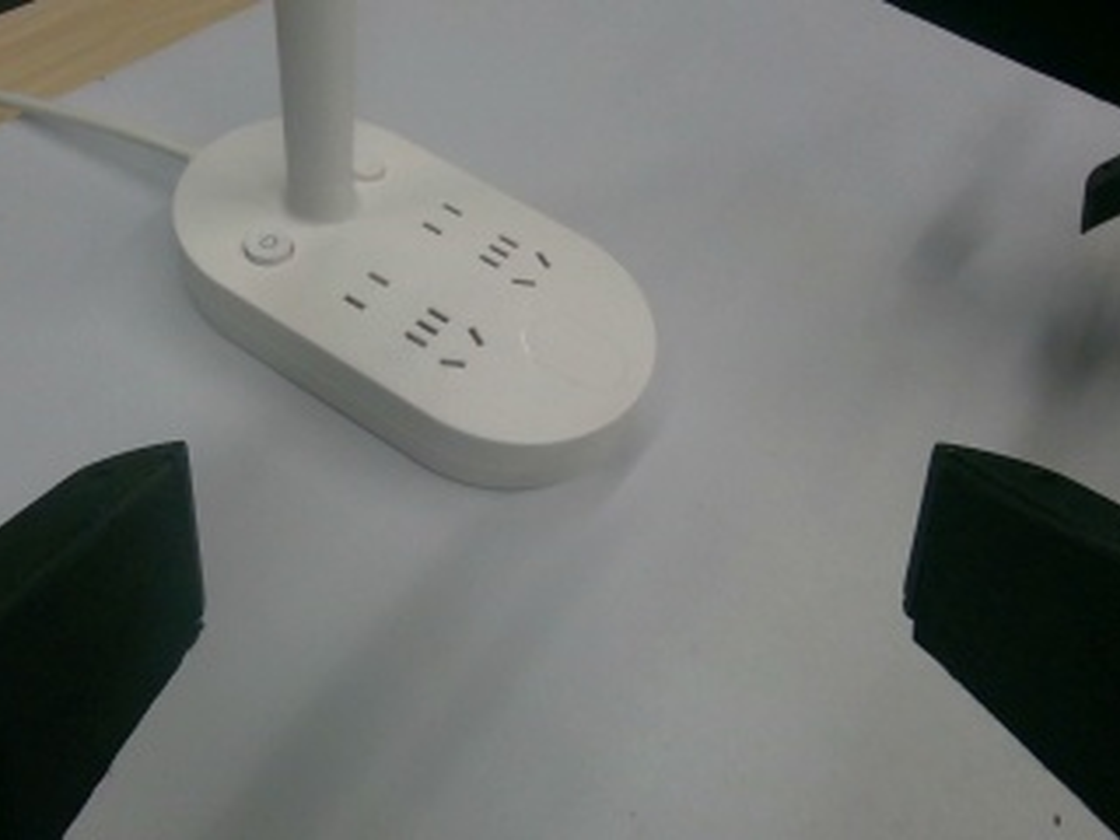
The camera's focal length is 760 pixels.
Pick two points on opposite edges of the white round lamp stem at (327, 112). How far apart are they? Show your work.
Actual span: about 2.0 cm
Edge pixels: (285, 112), (351, 112)
Span in pixels = 351 - 285 = 66 px
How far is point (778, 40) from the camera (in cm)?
42.9
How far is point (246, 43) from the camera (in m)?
0.357
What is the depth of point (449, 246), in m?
0.264
